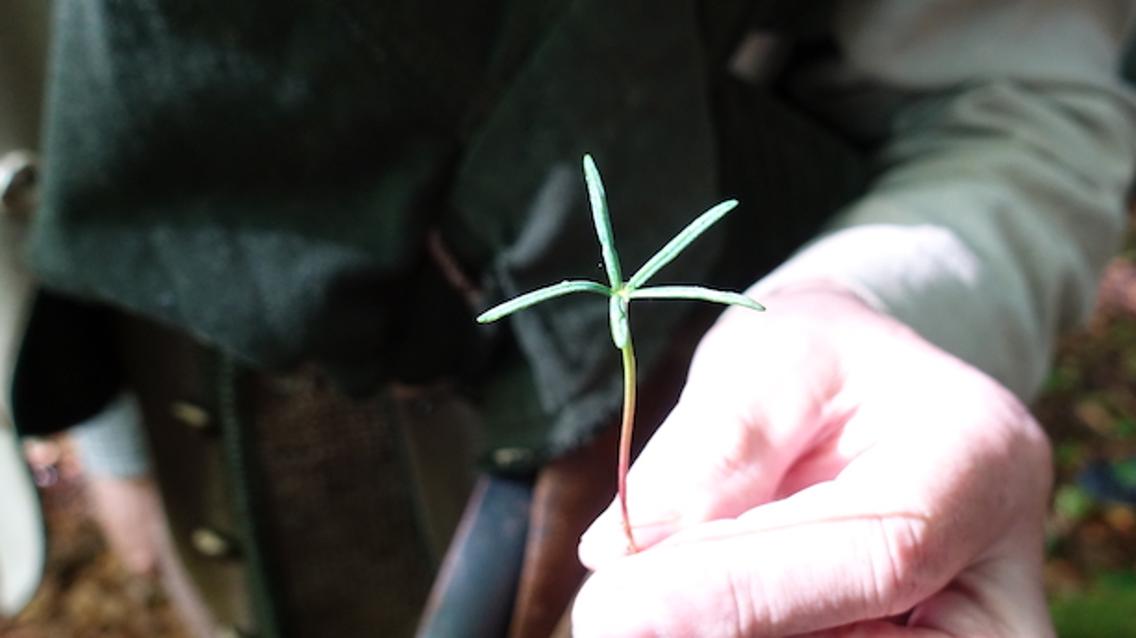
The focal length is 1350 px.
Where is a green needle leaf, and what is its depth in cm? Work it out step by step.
Location: (703, 295)
Edges: (636, 290), (766, 306)
Size in the image = √((766 − 636)² + (306 − 290)²) = 131 px
Physical size ≈ 2.2 cm
Depth = focal length × physical size / size in the image = 1350 × 2.2 / 131 = 22.7 cm
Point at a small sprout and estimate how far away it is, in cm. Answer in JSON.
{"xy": [619, 316], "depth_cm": 23.0}
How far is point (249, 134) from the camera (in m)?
0.311
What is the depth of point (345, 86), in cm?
30.5
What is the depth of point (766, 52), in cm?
40.9
